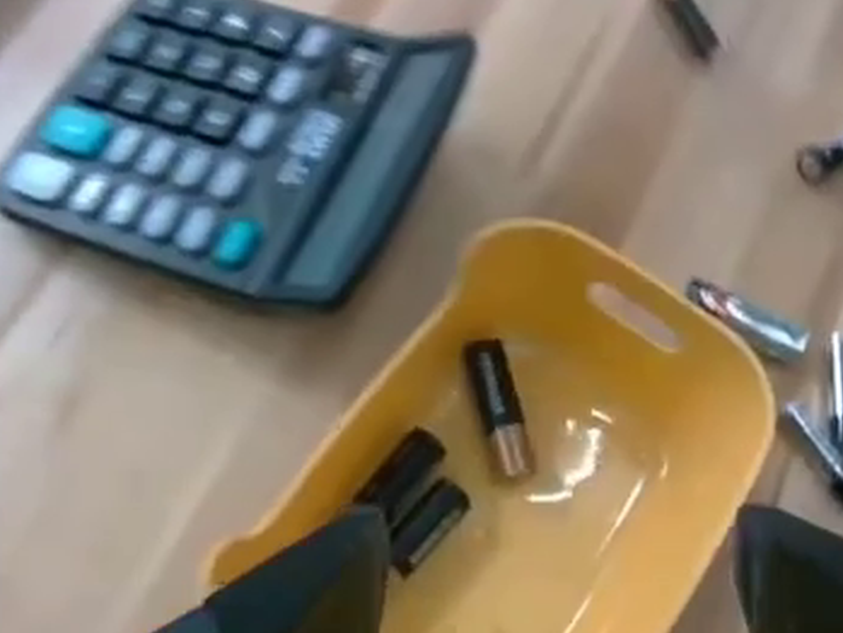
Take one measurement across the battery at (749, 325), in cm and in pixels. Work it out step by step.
Physical size ≈ 4.8 cm
Edges: (688, 295), (805, 352)
Apparent size = √((805 − 688)² + (352 − 295)²) = 130 px
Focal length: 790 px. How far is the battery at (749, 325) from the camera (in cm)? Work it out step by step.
Depth = focal length × physical size ÷ apparent size = 790 × 4.8 ÷ 130 = 29.2 cm
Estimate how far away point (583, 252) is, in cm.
23.5
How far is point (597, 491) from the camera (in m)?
0.27
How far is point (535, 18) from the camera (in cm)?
33.8
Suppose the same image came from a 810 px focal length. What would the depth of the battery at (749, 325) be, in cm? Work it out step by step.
Depth = focal length × physical size ÷ apparent size = 810 × 4.8 ÷ 130 = 29.9 cm
